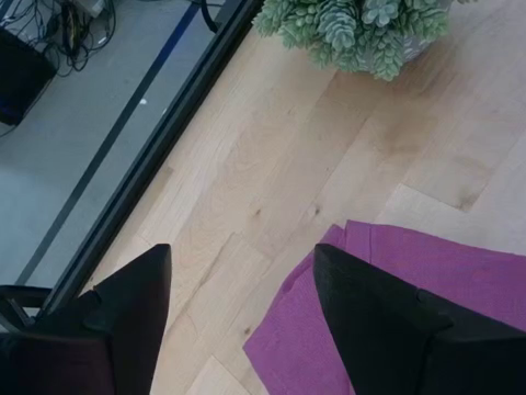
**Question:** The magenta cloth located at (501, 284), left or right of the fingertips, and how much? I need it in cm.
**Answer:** Right by 14.4 centimetres.

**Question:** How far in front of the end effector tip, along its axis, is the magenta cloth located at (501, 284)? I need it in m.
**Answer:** About 0.065 metres.

